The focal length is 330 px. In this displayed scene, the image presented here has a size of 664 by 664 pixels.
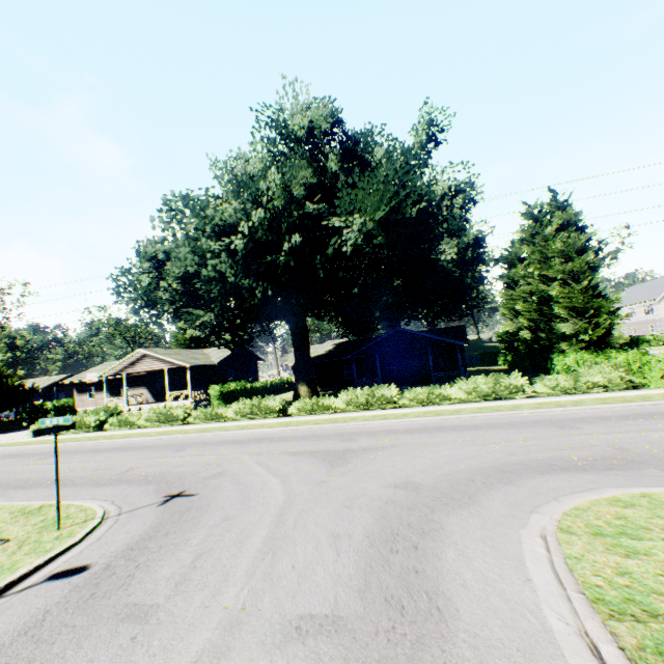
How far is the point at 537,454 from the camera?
30.7 ft

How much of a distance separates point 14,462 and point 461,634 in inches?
883

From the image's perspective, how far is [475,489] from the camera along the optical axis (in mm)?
7594

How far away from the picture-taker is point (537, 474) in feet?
26.3

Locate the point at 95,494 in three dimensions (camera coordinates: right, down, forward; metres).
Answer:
(-7.37, 5.07, 10.37)

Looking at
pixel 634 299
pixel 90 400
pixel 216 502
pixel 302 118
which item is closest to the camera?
pixel 216 502

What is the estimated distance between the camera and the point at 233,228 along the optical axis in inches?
730

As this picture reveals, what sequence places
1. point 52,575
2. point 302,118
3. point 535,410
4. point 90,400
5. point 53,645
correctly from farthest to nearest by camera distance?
point 90,400 > point 302,118 > point 535,410 > point 52,575 > point 53,645

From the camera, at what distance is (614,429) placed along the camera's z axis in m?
11.0

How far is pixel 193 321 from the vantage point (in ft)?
76.8

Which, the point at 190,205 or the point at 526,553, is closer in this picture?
the point at 526,553

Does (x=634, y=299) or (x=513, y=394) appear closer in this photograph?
(x=513, y=394)

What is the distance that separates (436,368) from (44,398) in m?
74.9

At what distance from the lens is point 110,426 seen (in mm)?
24359

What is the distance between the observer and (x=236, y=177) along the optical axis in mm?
19875

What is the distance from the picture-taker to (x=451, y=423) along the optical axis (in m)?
14.6

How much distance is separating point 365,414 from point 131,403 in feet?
109

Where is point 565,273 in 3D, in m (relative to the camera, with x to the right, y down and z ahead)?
(19.92, -4.99, 28.27)

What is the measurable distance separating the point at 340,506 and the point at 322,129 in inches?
916

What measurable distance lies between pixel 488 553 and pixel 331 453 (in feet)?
23.6

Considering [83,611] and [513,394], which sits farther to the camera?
[513,394]

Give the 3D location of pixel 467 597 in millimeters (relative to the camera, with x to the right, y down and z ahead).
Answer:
(1791, 3506, 4391)

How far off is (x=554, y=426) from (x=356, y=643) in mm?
11436
